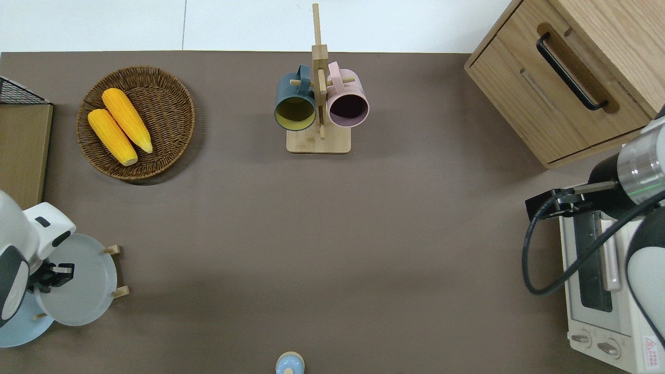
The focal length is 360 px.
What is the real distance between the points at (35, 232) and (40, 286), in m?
0.172
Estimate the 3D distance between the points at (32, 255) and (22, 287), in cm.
7.3
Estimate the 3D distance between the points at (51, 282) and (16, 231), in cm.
25.5
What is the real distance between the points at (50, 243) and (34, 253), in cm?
3.1
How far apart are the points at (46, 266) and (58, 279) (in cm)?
5.2
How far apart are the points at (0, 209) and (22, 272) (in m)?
0.085
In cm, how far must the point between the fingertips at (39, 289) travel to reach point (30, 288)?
2.9
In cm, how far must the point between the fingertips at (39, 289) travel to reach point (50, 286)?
3.3
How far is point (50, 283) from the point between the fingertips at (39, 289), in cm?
5.9
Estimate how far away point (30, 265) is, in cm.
51.9
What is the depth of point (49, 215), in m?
0.560
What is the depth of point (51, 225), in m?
0.553
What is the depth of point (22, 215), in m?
0.463
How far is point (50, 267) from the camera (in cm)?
60.5
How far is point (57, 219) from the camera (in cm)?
56.2
